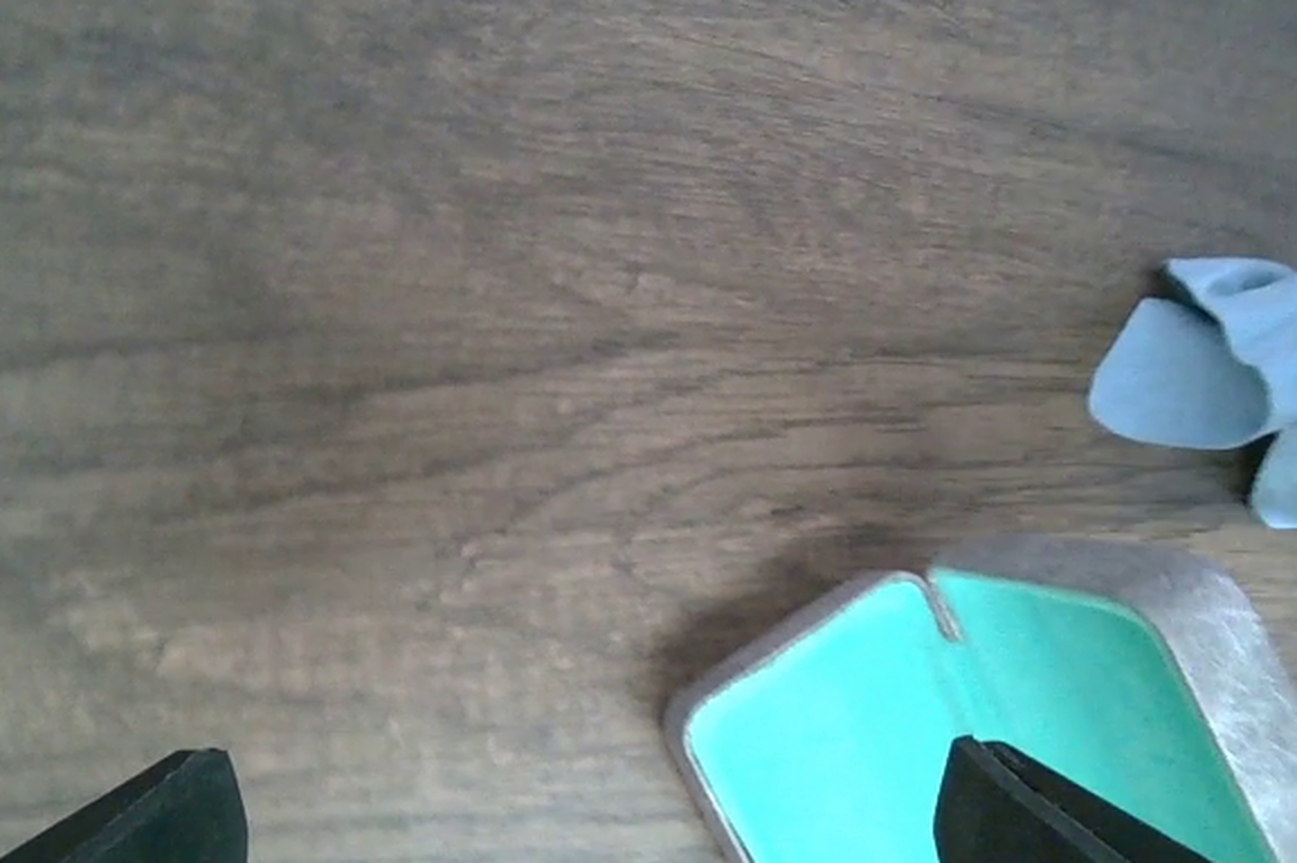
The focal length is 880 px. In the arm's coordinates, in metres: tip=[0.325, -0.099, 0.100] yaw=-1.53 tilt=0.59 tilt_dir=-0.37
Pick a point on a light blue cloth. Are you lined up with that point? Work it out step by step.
Light blue cloth: pixel (1199, 369)
Going straight down, the gripper lands at: (480, 688)
Error right in the image ≈ 0.173 m
Error up in the image ≈ 0.070 m
Image right, in the arm's axes = (cos(yaw), sin(yaw)) = (cos(-1.53), sin(-1.53)) = (0.041, -0.999)
Image up, in the arm's axes = (-sin(yaw), cos(yaw)) = (0.999, 0.041)
Move = error right * image right + error up * image up = 0.173 * (0.041, -0.999) + 0.070 * (0.999, 0.041) = (0.077, -0.170) m
Target = tip + move = (0.325, -0.099) + (0.077, -0.170) = (0.402, -0.269) m
Length of the move = sqrt(0.077^2 + (-0.170)^2) = 0.187 m
Lined up (within 0.02 m)? 0.187 >= 0.02, so no
